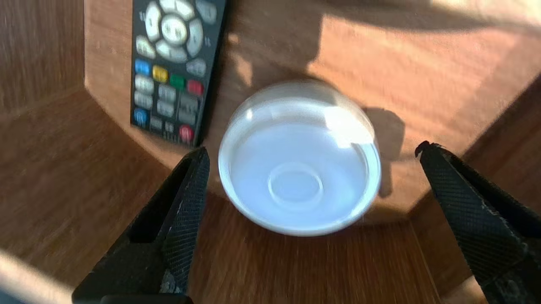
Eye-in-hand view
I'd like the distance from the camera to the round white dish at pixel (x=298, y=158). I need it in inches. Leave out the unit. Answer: 5.0
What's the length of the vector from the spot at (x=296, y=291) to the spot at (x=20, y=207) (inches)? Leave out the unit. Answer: 6.3
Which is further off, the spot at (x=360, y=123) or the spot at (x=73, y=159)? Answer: spot at (x=73, y=159)
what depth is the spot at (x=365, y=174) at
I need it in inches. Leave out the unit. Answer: 5.0
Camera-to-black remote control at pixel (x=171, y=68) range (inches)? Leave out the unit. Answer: 6.4
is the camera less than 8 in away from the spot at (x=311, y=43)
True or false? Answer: True
